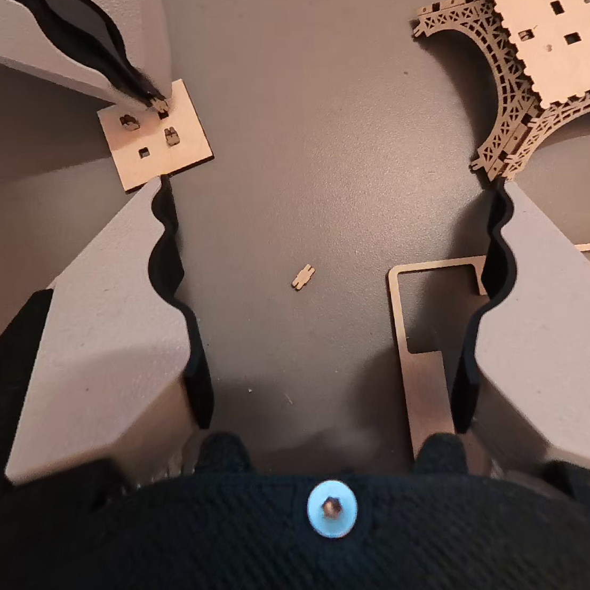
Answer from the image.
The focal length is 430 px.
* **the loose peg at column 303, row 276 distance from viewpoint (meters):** 0.143
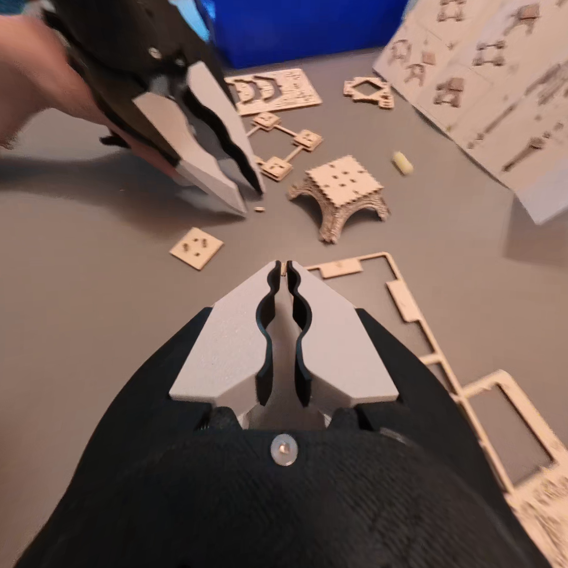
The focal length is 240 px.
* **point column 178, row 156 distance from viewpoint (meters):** 0.169
